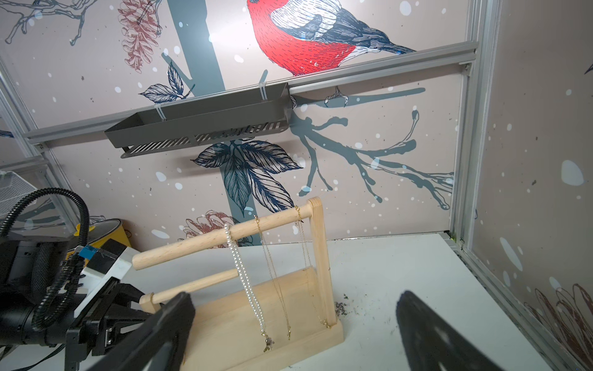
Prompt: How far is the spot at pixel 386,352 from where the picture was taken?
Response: 337mm

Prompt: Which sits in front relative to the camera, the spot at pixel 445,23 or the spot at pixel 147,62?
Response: the spot at pixel 445,23

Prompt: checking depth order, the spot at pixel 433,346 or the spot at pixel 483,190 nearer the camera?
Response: the spot at pixel 433,346

